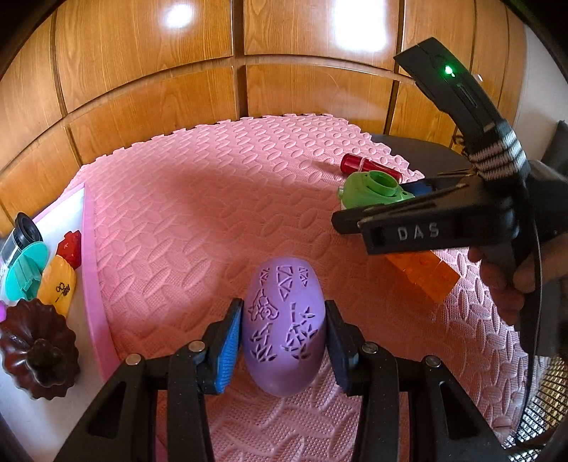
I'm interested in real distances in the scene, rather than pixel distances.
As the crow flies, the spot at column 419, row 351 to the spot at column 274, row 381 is 9.3 cm.
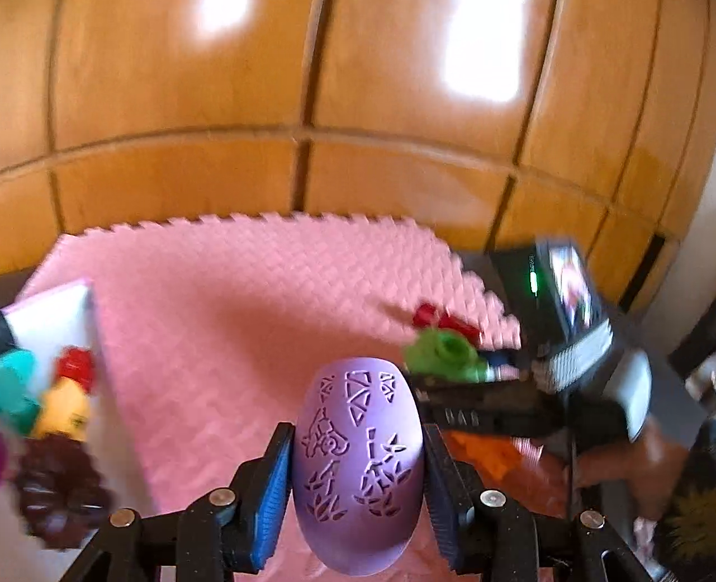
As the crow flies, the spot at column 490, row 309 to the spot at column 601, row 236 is 64.8 cm.
